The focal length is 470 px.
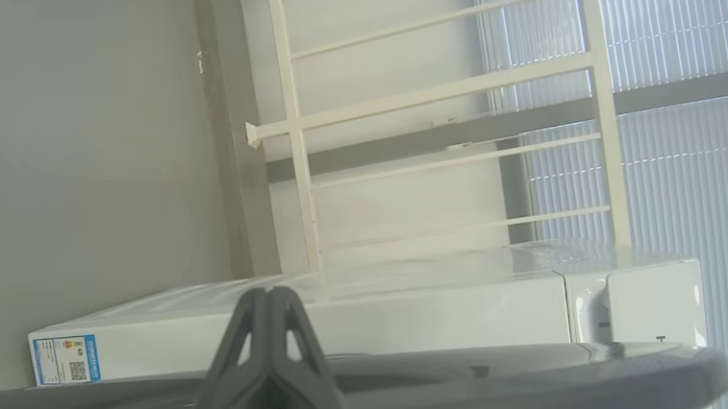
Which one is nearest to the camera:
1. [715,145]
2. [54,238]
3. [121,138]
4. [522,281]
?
[522,281]

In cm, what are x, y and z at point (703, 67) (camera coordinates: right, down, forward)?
(73.3, -29.9, 115.7)

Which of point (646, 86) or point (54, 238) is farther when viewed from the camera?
point (646, 86)

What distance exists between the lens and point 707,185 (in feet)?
3.829

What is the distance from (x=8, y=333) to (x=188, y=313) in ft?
0.795

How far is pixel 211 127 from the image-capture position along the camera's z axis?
46.87 inches

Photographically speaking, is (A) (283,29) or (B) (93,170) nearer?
(B) (93,170)

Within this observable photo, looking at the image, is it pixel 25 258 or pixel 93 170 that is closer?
pixel 25 258

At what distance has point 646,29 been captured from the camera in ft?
3.845

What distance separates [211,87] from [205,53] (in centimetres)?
9.7

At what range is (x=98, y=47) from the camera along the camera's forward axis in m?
0.795

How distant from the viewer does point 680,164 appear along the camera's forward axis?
46.24 inches

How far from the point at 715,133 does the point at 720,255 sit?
0.269m

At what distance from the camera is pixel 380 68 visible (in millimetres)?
1243

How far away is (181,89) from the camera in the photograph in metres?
1.091

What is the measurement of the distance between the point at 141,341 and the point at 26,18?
1.712 feet

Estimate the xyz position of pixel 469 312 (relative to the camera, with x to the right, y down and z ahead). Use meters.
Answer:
(0.100, 0.105, 0.482)

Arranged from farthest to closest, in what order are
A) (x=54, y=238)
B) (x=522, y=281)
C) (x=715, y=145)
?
(x=715, y=145) → (x=54, y=238) → (x=522, y=281)

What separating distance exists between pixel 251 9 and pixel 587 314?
3.744 ft

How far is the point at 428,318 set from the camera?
486 millimetres

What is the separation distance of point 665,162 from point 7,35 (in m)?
1.317

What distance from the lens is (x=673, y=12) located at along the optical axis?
1.161 meters

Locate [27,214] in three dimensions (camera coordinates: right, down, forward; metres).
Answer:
(-0.463, 0.014, 0.588)
